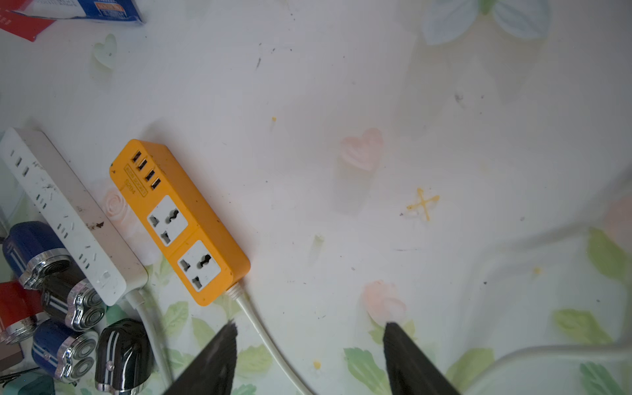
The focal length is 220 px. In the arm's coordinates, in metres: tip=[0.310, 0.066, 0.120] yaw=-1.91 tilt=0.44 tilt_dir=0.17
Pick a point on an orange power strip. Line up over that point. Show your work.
Orange power strip: pixel (205, 255)
Going straight down, the gripper lands at: (339, 254)
Error right in the image ≈ -0.121 m
Error up in the image ≈ -0.001 m
Image right, in the arm's axes = (cos(yaw), sin(yaw)) = (cos(-1.91), sin(-1.91)) = (-0.333, -0.943)
Image up, in the arm's axes = (-sin(yaw), cos(yaw)) = (0.943, -0.333)
Move = error right × image right + error up × image up = -0.121 × (-0.333, -0.943) + (-0.001) × (0.943, -0.333) = (0.039, 0.114) m
Goal = tip + move = (0.310, 0.066) + (0.039, 0.114) = (0.349, 0.180) m
Distance to move = √(0.039² + 0.114²) = 0.120 m
Already lined up (within 0.02 m)? 0.120 ≥ 0.02, so no
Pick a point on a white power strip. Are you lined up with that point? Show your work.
White power strip: pixel (106, 259)
Going straight down, the gripper lands at: (339, 254)
Error right in the image ≈ -0.244 m
Error up in the image ≈ -0.014 m
Image right, in the arm's axes = (cos(yaw), sin(yaw)) = (cos(-1.91), sin(-1.91)) = (-0.333, -0.943)
Image up, in the arm's axes = (-sin(yaw), cos(yaw)) = (0.943, -0.333)
Move = error right × image right + error up × image up = -0.244 × (-0.333, -0.943) + (-0.014) × (0.943, -0.333) = (0.068, 0.235) m
Goal = tip + move = (0.310, 0.066) + (0.068, 0.235) = (0.378, 0.301) m
Distance to move = √(0.068² + 0.235²) = 0.245 m
Lined up (within 0.02 m)? 0.245 ≥ 0.02, so no
